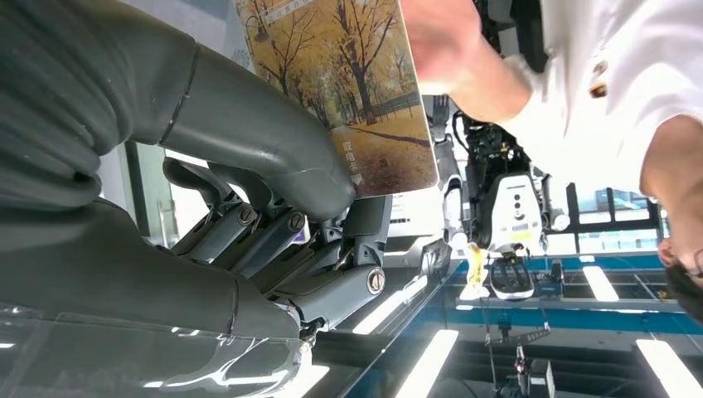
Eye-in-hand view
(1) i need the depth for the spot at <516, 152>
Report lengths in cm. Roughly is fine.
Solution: 189 cm
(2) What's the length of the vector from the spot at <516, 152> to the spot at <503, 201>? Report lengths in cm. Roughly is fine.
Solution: 31 cm
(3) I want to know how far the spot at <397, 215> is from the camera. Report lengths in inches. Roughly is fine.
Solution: 311 in
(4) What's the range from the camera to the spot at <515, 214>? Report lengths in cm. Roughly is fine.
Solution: 178 cm
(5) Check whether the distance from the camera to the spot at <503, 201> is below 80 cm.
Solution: No
